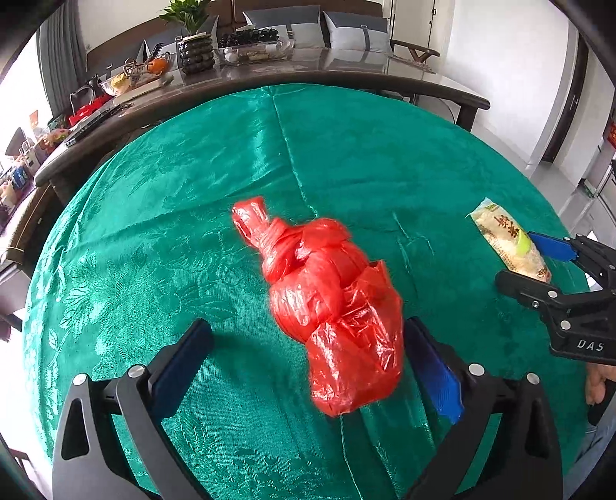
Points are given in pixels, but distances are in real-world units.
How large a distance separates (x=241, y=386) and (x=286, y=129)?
253mm

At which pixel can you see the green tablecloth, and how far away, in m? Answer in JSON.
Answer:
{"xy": [154, 231], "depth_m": 0.150}

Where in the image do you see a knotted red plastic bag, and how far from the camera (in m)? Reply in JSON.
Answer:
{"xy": [331, 308], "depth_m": 0.078}

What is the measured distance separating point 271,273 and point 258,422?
0.069m

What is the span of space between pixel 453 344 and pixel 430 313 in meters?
0.023

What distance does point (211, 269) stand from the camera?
0.434 feet

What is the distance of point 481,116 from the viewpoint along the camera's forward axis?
5.359 feet

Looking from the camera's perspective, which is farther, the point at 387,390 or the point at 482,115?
the point at 482,115

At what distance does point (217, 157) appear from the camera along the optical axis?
20.5cm

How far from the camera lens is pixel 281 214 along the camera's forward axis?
157 millimetres

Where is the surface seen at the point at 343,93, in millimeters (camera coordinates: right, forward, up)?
(62, 341, 292)

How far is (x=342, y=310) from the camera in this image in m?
0.078

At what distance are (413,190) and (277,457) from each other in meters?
0.205

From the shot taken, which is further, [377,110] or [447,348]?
[377,110]

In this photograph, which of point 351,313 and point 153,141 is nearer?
point 351,313

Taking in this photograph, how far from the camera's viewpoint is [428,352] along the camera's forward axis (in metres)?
0.080

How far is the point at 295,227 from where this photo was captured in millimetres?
111

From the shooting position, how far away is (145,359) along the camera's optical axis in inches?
3.88

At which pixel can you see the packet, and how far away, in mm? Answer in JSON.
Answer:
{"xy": [503, 240], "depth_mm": 134}

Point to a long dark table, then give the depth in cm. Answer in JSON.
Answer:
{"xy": [347, 76], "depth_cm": 37.0}

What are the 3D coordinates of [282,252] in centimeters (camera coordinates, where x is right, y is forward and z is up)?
(-1.1, 10.0, 0.3)
